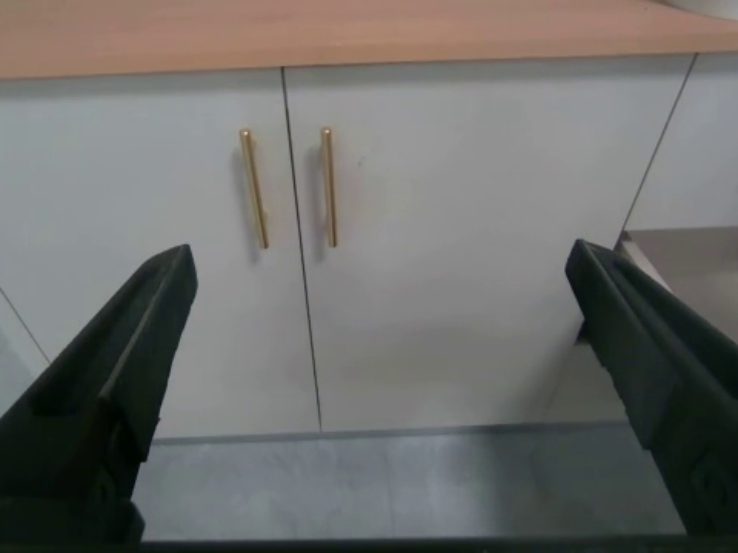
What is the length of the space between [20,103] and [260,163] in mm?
235

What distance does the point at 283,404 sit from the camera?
876 millimetres

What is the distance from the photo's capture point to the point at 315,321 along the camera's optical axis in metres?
0.732

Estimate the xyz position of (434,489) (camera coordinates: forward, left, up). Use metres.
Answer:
(1.001, -0.129, -0.425)

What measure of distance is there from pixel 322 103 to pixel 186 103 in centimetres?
13.4

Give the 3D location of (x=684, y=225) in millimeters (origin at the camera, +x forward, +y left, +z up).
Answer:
(672, -415, 68)

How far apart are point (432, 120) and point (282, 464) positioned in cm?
78.4

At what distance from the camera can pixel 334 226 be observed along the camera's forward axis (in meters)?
0.587

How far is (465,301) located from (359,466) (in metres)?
0.491

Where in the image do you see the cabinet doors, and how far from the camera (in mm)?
(442, 245), 653 mm

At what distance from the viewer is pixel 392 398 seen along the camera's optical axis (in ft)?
2.946

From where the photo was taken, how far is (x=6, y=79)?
447mm

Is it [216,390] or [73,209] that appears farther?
[216,390]

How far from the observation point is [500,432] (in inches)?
42.72

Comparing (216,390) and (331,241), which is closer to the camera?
(331,241)

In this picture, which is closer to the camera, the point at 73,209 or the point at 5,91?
the point at 5,91

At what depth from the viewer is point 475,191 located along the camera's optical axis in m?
0.600

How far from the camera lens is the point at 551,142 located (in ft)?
1.850
